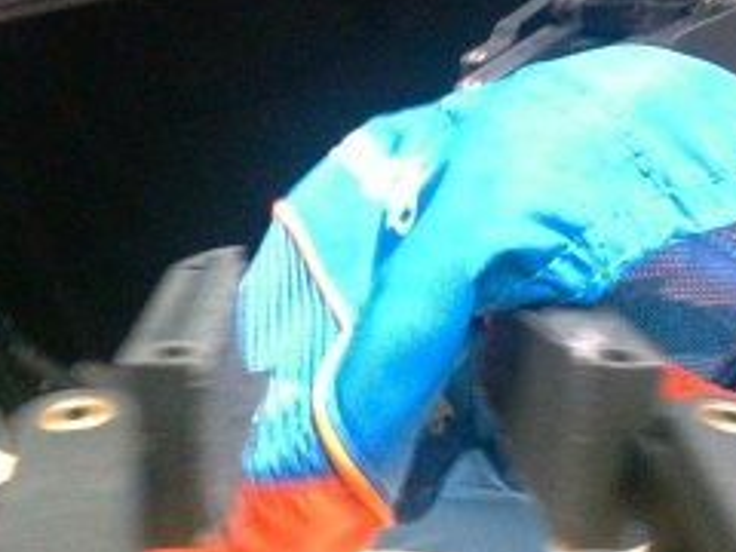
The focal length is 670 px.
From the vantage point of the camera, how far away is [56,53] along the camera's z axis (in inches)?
49.90

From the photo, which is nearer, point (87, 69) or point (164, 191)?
point (87, 69)

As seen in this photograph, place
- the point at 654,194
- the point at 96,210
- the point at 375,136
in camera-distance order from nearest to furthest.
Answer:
1. the point at 654,194
2. the point at 375,136
3. the point at 96,210

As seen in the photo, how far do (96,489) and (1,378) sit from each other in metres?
1.618

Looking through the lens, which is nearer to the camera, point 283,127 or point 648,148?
point 648,148

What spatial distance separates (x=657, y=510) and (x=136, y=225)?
1498 millimetres

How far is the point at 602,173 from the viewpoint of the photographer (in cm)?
9.6

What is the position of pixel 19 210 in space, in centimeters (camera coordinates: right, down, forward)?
(-79.6, -15.1, 145.1)

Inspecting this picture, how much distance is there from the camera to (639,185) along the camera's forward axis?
0.318 ft

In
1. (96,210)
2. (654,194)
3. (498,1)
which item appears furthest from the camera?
(96,210)

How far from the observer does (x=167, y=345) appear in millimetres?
77

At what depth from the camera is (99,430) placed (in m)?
0.066

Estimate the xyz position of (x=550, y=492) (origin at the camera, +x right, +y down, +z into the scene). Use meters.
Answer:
(0.022, 0.027, 0.085)

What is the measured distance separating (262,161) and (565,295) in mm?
1302

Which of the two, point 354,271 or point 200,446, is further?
point 354,271

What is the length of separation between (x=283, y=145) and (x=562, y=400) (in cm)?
128.8

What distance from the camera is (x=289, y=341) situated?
101mm

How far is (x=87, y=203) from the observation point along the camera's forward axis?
144.4 centimetres

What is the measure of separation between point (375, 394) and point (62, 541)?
4.7 cm

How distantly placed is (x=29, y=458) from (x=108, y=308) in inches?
64.66

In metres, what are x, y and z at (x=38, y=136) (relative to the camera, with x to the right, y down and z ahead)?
(-0.705, -0.299, 1.361)

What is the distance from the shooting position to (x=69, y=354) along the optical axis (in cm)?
167.7

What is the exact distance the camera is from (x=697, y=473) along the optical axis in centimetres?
6.8
